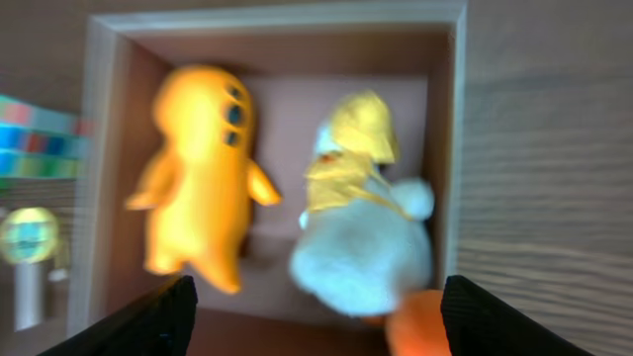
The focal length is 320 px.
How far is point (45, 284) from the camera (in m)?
0.289
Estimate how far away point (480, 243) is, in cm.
22.4
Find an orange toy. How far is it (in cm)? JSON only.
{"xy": [203, 177], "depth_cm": 20.0}
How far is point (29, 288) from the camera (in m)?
0.275
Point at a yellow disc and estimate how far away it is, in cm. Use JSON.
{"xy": [30, 241], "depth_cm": 28.3}
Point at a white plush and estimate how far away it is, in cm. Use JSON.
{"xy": [361, 262], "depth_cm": 16.2}
